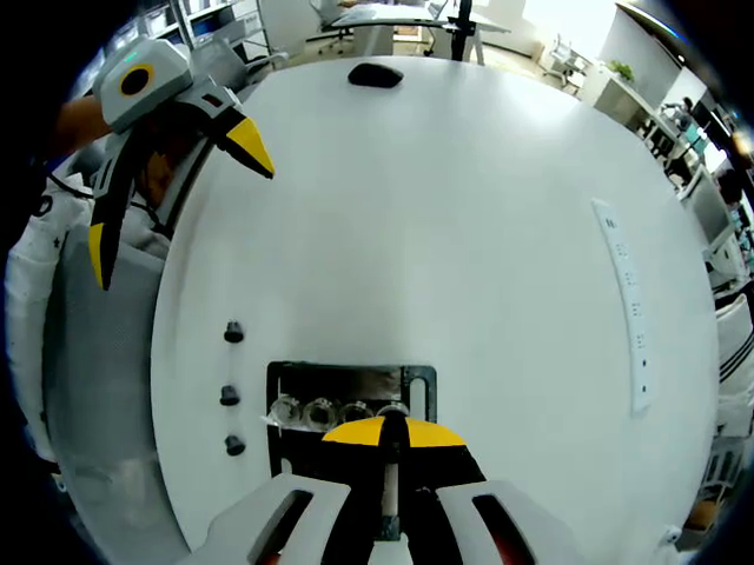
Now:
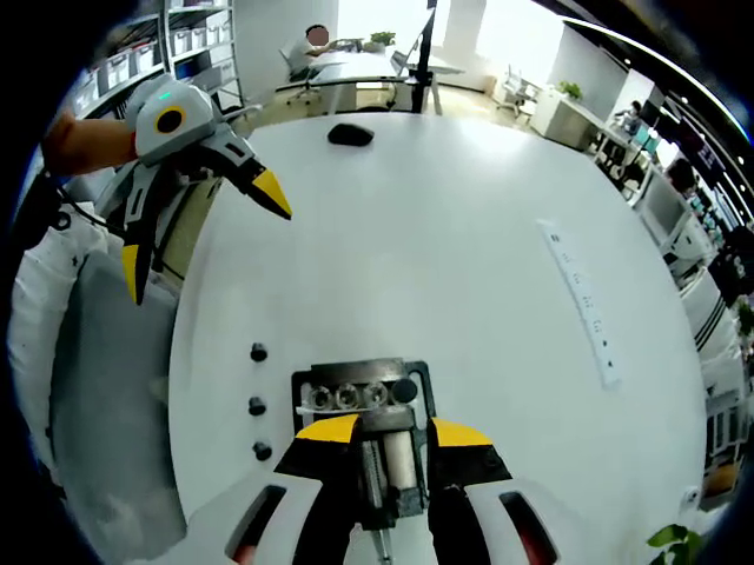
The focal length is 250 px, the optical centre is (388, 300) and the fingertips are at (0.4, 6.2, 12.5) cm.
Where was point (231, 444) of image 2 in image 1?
[204, 436]
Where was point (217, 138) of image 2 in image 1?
[194, 90]
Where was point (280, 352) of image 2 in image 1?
[259, 333]
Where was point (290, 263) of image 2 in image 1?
[283, 227]
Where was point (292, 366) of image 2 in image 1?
[270, 354]
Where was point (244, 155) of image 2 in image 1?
[221, 105]
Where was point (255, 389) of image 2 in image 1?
[229, 375]
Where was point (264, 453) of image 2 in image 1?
[237, 448]
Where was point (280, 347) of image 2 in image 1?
[260, 327]
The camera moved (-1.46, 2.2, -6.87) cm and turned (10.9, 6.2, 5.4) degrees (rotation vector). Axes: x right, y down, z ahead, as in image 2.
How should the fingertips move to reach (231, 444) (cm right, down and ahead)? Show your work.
In image 1: (204, 436)
Lens distortion: too large to triangulate
Depth by eye ≈ 18.8 cm
Right of the camera ≈ -16.2 cm
Down from the camera ≈ 14.9 cm
From the fingertips = (right, down, depth) − fingertips = (-16.2, 14.9, 18.8) − (0.4, 6.2, 12.5) = (-16.6, 8.7, 6.3) cm
Is that point where the fingertips would close? no
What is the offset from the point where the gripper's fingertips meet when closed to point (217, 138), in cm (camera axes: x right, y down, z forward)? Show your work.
In image 1: (194, 90)
Lens distortion: too large to triangulate
Depth by eye ≈ 15.3 cm
Right of the camera ≈ -15.8 cm
Down from the camera ≈ -15.0 cm
From the fingertips = (right, down, depth) − fingertips = (-15.8, -15.0, 15.3) − (0.4, 6.2, 12.5) = (-16.2, -21.2, 2.8) cm
Is that point where the fingertips would close? no
